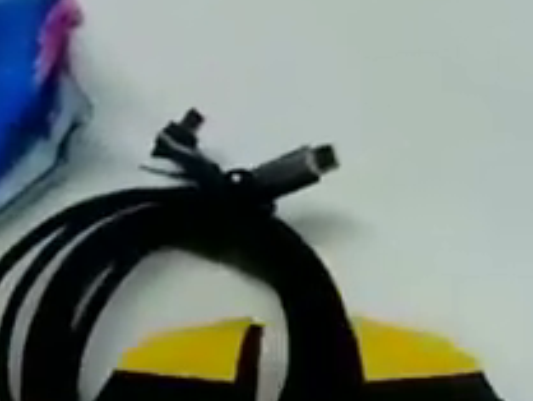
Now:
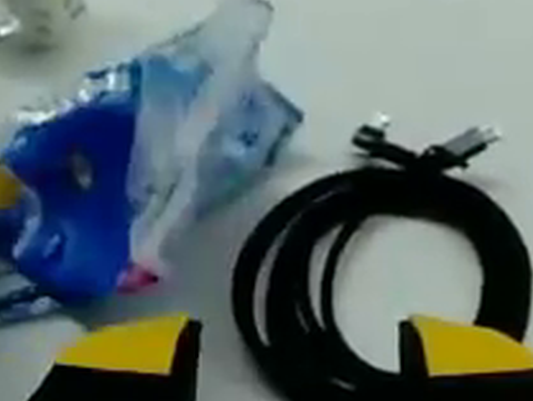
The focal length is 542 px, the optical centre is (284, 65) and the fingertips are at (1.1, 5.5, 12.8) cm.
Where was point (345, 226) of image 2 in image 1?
[118, 264]
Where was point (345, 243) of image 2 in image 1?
[117, 285]
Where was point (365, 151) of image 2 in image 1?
[166, 163]
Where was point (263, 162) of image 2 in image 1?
[53, 161]
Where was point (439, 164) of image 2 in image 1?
[253, 193]
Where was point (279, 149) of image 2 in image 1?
[70, 147]
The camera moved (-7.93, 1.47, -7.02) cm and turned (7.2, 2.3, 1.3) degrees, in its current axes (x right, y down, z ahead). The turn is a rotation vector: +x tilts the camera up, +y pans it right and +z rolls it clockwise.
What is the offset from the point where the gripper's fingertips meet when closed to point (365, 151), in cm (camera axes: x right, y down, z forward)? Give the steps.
In image 1: (166, 163)
Lens distortion: small
Without the rotation = (166, 163) rotated by (-7.2, -2.3, -1.3) degrees = (142, 240)
Disparity in x = 142 - 365 = -223 px
Pixels from centre = 142 - 284 = -142 px
Depth = (focal length * move right - pixels from centre * move ahead) / disparity = (542 * (-7.93) - (-142) * (-7.02)) / (-223) = (-4298.06 - 996.84) / (-223) = -5294.9 / (-223) = 23.7 cm
Right of the camera = (x - centre x) * depth / focal length = (365 - 284) * 23.7 / 542 = 3.5 cm
Down from the camera = (y - centre y) * depth / focal length = (151 - 65) * 23.7 / 542 = 3.8 cm
From the fingertips = (right, down, depth) - fingertips = (3.5, 3.8, 23.7) - (1.1, 5.5, 12.8) = (2.4, -1.7, 10.9) cm
If I closed now, would that point be between the fingertips? no
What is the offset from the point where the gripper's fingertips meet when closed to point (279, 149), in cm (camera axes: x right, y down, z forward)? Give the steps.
In image 1: (70, 147)
Lens distortion: noticeable, but triangulation still works here
Without the rotation = (70, 147) rotated by (-7.2, -2.3, -1.3) degrees = (41, 226)
Disparity in x = 41 - 279 = -238 px
Pixels from centre = 41 - 284 = -243 px
Depth = (focal length * move right - pixels from centre * move ahead) / disparity = (542 * (-7.93) - (-243) * (-7.02)) / (-238) = (-4298.06 - 1705.86) / (-238) = -6003.92 / (-238) = 25.2 cm
Right of the camera = (x - centre x) * depth / focal length = (279 - 284) * 25.2 / 542 = -0.2 cm
Down from the camera = (y - centre y) * depth / focal length = (149 - 65) * 25.2 / 542 = 3.9 cm
From the fingertips = (right, down, depth) - fingertips = (-0.2, 3.9, 25.2) - (1.1, 5.5, 12.8) = (-1.3, -1.6, 12.4) cm
If I closed now, would that point be between the fingertips? no
